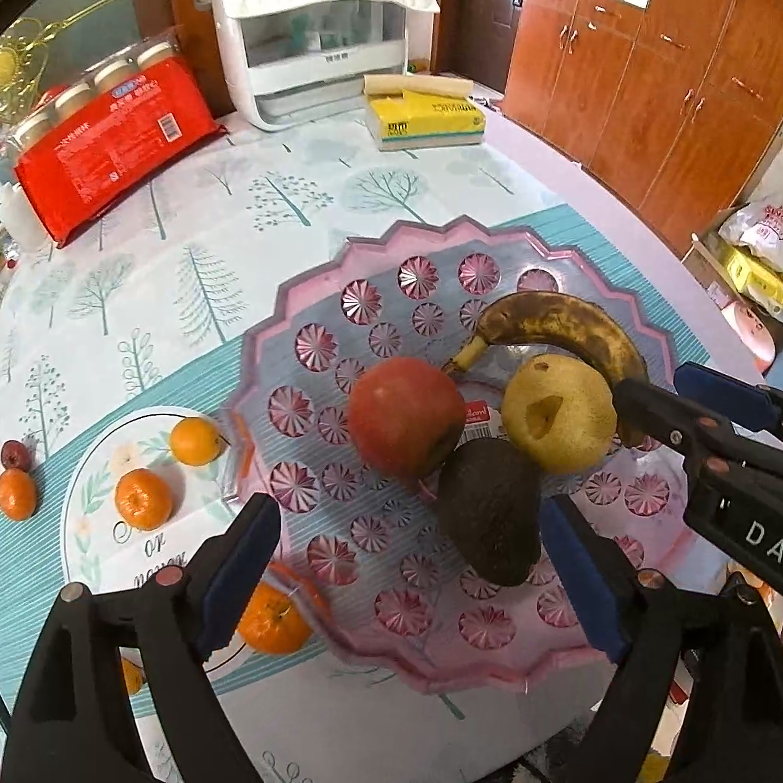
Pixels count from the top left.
> Would denying that the brown-spotted banana is to the left of the small red fruit near (406, 412) be a mistake?
No.
> Scanning the image column by column from right to left, which do you reach first, the brown-spotted banana or the small red fruit near (406, 412)?
The brown-spotted banana.
